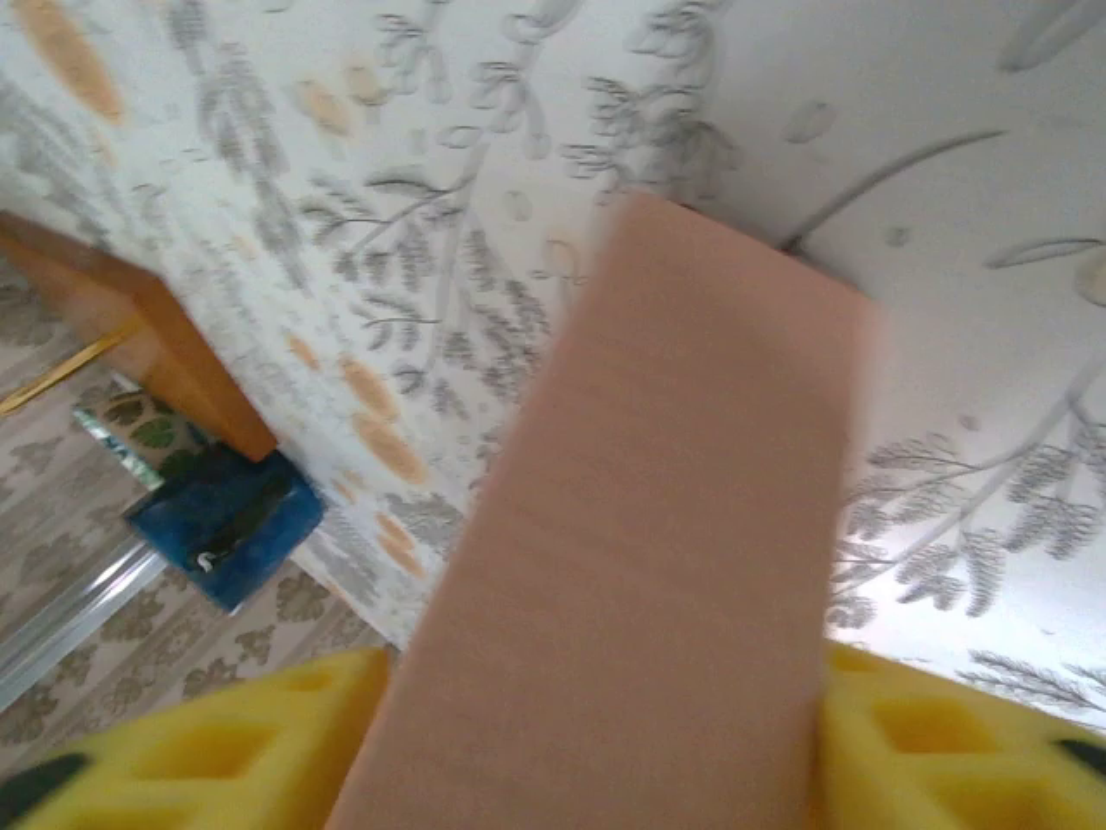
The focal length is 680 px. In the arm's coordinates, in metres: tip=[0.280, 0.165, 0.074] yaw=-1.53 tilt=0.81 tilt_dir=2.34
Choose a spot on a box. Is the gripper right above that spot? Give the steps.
Box: at (659, 569)
Spot straight below the gripper: (781, 378)
Offset right in the image ≈ 0.006 m, after correcting for the viewing angle (in raw pixels, the point is left of the landing spot)
Offset up in the image ≈ 0.026 m, after correcting for the viewing angle (in raw pixels, the point is below the landing spot)
Image right, in the arm's axes = (cos(yaw), sin(yaw)) = (cos(-1.53), sin(-1.53)) = (0.041, -0.999)
Image up, in the arm's axes = (-sin(yaw), cos(yaw)) = (0.999, 0.041)
Move = offset right × image right + offset up × image up = 0.006 × (0.041, -0.999) + 0.026 × (0.999, 0.041) = (0.026, -0.005) m
Goal = tip + move = (0.280, 0.165) + (0.026, -0.005) = (0.306, 0.160) m
Length of the move = √(0.026² + (-0.005)²) = 0.026 m
Lined up (within 0.02 m)? 0.026 ≥ 0.02, so no
